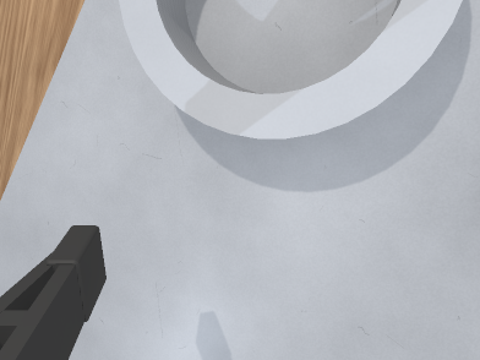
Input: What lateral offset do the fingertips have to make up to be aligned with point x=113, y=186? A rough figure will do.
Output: Left: 71 millimetres.
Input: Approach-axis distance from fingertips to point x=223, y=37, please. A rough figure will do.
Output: 61 millimetres.
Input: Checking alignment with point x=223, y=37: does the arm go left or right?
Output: Left.
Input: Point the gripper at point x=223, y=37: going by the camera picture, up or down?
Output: Up.
